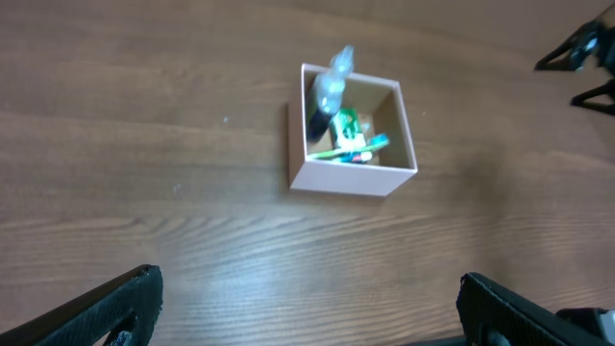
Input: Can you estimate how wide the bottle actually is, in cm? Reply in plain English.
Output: 5 cm or so.
